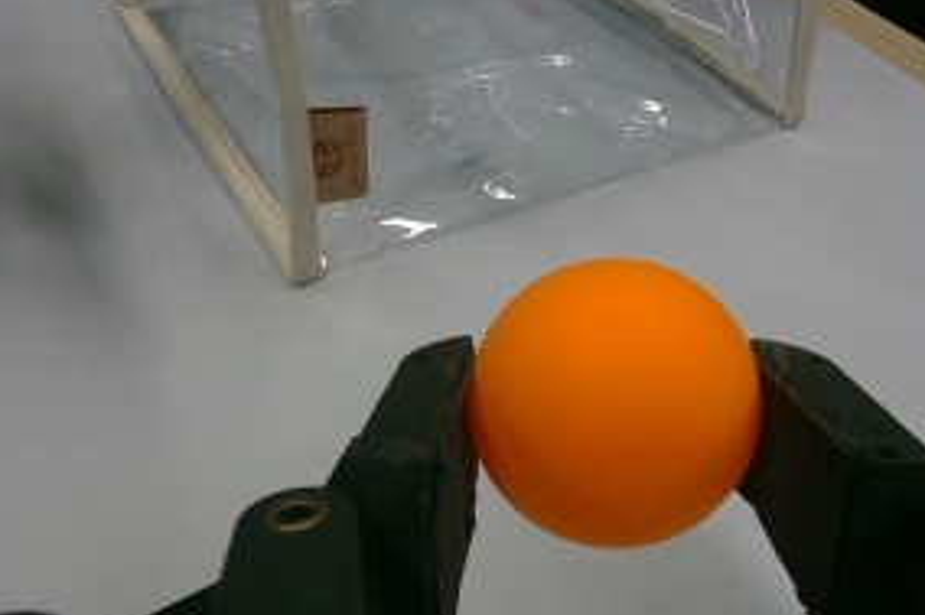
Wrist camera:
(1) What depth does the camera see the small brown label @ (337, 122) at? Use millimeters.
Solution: 207 mm
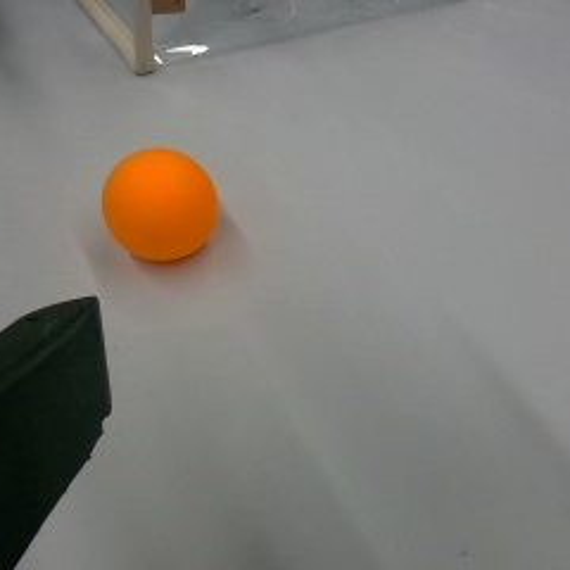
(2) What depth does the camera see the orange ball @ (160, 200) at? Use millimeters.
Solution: 170 mm
